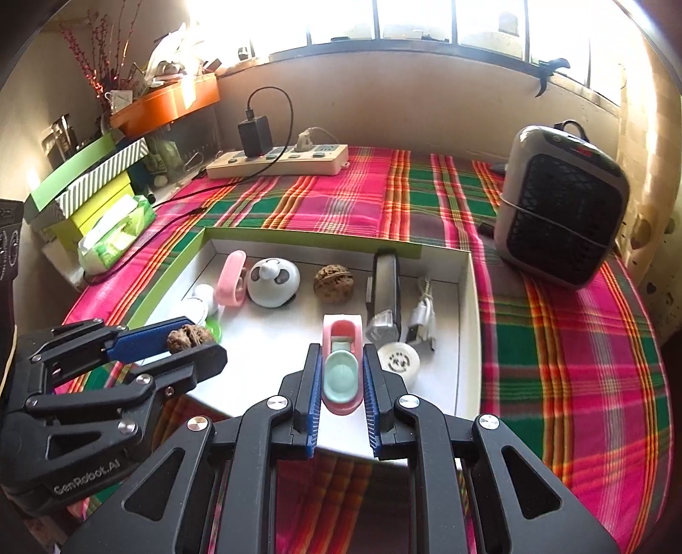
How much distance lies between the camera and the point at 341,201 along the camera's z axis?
0.969ft

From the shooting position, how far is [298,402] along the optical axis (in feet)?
0.261

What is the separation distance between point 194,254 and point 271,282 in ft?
0.315

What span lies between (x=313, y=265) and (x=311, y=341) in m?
0.074

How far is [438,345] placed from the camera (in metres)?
0.167

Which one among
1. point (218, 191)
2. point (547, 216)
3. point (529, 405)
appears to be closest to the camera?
point (529, 405)

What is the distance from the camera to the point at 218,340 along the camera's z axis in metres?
0.180

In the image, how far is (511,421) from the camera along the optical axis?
124 mm

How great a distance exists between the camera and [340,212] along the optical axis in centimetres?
28.3

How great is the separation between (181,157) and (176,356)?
0.542m

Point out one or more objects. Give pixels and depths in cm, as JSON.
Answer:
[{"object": "round white cap", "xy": [399, 362], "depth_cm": 14.2}]

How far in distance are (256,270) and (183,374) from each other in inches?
4.65

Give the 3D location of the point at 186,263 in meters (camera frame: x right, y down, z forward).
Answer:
(-0.142, -0.021, 0.215)

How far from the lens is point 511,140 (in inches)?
13.86

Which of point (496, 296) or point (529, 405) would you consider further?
point (496, 296)

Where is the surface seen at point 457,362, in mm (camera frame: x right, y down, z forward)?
(78, 51, 155)

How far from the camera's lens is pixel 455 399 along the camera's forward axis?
0.140m

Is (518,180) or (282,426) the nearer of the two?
(282,426)
